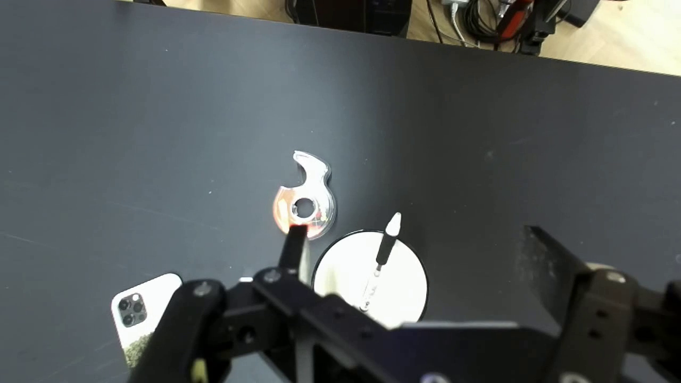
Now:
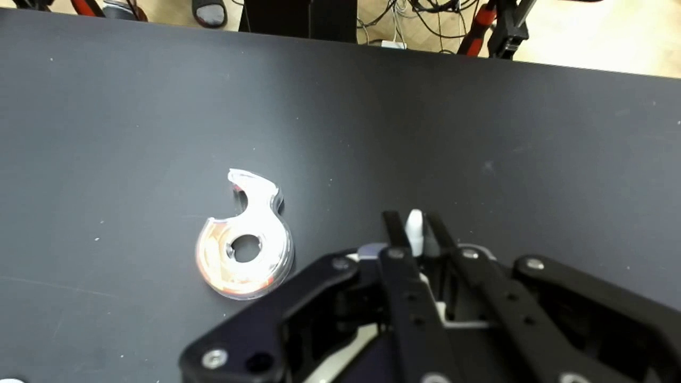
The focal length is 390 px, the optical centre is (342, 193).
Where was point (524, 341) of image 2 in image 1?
on the gripper
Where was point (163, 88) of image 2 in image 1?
[247, 77]
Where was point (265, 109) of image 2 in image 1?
[321, 98]
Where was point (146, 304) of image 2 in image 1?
[242, 236]
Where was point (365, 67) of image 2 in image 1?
[403, 61]
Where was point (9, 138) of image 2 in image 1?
[148, 115]
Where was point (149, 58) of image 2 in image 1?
[236, 50]
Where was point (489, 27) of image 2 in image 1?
[533, 1]
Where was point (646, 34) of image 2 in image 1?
out of view
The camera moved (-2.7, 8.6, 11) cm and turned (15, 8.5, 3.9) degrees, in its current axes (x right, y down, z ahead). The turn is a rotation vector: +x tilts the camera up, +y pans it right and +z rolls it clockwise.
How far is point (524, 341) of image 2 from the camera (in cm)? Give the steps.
Match in image 1: it moves with the camera, so can't triangulate
Depth by eye ≈ 8.1 cm
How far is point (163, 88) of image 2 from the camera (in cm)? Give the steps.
Match in image 1: (247, 77)
Lens distortion: small
Corrected for the turn = (247, 77) rotated by (-15, -8.5, -3.9) degrees = (184, 188)
Disparity in y = 188 − 88 = 100 px
Pixels from centre = 188 − 193 = -5 px
Depth = (focal length × move down − pixels from centre × move ahead) / disparity = (390 × 8.6 − (-5) × 11) / 100 = (3354 − (-55)) / 100 = 3409 / 100 = 34.1 cm
